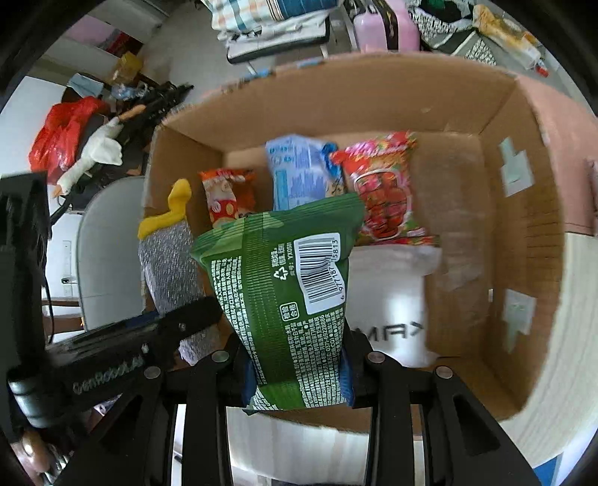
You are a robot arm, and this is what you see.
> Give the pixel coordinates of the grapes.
Not in this picture.
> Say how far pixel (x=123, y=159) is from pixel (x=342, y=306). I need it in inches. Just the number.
66.3
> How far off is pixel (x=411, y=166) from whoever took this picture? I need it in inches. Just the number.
8.2
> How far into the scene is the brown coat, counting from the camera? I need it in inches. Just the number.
Can't see any brown coat.
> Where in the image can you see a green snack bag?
(x=288, y=299)
